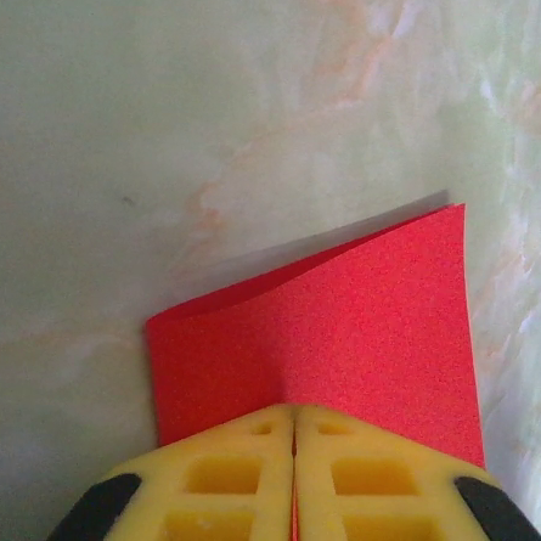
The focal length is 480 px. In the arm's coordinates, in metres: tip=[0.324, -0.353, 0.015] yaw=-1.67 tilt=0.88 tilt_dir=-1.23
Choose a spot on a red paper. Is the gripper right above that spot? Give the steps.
Red paper: at (354, 328)
Spot straight below the gripper: (293, 398)
Error right in the image ≈ 0.018 m
Error up in the image ≈ 0.010 m
Image right, in the arm's axes = (cos(yaw), sin(yaw)) = (cos(-1.67), sin(-1.67)) = (-0.099, -0.995)
Image up, in the arm's axes = (-sin(yaw), cos(yaw)) = (0.995, -0.099)
Move = error right × image right + error up × image up = 0.018 × (-0.099, -0.995) + 0.010 × (0.995, -0.099) = (0.008, -0.019) m
New position = tip + move = (0.324, -0.353) + (0.008, -0.019) = (0.332, -0.372) m
Distance to move = √(0.008² + (-0.019)²) = 0.021 m
Lined up (within 0.02 m)? 0.021 ≥ 0.02, so no
